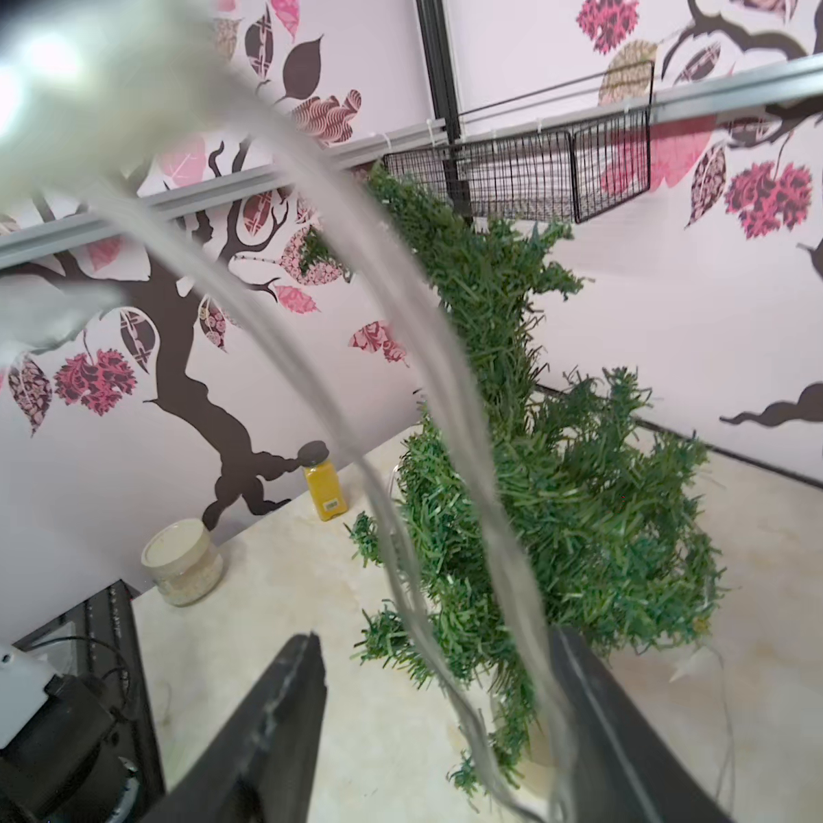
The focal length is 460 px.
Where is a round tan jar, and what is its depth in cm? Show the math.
Location: (182, 562)
Edges: (164, 529), (205, 596)
Span in pixels = √((205 - 164)² + (596 - 529)²) = 79 px
Actual span ≈ 10.0 cm
Distance from the camera = focal length · actual span / span in pixels = 460 · 10.0 / 79 = 58.2 cm
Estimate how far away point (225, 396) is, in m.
0.71
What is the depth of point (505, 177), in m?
0.77
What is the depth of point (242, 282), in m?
0.69
